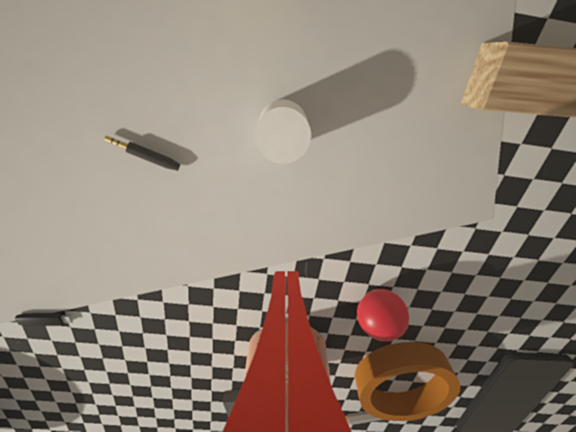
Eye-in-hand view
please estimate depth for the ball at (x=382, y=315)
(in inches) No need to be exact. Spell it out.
eight inches
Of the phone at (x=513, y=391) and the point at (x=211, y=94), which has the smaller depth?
the point at (x=211, y=94)
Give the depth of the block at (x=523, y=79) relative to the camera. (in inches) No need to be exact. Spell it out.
six inches
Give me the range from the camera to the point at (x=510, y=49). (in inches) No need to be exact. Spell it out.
six inches
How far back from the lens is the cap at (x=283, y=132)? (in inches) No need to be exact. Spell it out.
six inches
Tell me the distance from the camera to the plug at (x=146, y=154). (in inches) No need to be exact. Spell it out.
seven inches
